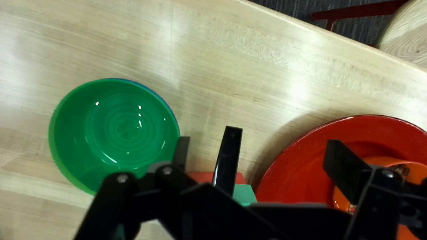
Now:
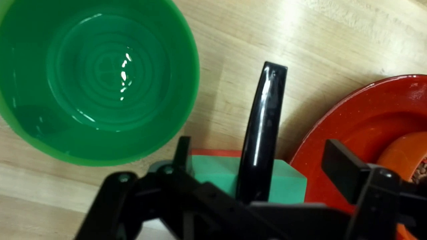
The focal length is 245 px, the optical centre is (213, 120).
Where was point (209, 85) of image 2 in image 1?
[198, 126]
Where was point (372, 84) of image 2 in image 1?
[325, 124]
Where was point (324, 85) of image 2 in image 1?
[290, 122]
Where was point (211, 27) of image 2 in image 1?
[197, 85]
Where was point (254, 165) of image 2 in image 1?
hidden
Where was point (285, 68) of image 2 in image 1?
[240, 130]
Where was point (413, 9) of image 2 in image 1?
[368, 57]
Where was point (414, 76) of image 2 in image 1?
[362, 116]
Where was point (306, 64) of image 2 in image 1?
[274, 107]
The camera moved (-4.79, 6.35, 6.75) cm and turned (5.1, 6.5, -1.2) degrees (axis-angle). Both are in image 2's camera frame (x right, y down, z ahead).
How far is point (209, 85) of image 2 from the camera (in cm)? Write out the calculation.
Same point in image 1: (198, 126)
Lens distortion: small
With the camera's turn undone = (198, 126) rotated by (-5.1, -6.5, 1.2) degrees = (169, 148)
Disparity in y = 148 - 85 = 63 px
Pixels from centre = 148 - 120 = 28 px
Depth = (focal length · move down - pixels from centre · move ahead) / disparity = (245 · 6.35 - 28 · 6.75) / 63 = (1555.75 - 189) / 63 = 1366.75 / 63 = 21.7 cm
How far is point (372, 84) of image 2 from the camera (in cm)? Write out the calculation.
Same point in image 1: (325, 124)
Lens distortion: small
With the camera's turn undone = (325, 124) rotated by (-5.1, -6.5, 1.2) degrees = (293, 147)
Disparity in x = 293 - 372 = -79 px
Pixels from centre = 293 - 213 = 80 px
Depth = (focal length · move right - pixels from centre · move ahead) / disparity = (245 · (-4.79) - 80 · 6.75) / (-79) = (-1173.55 - 540) / (-79) = -1713.55 / (-79) = 21.7 cm
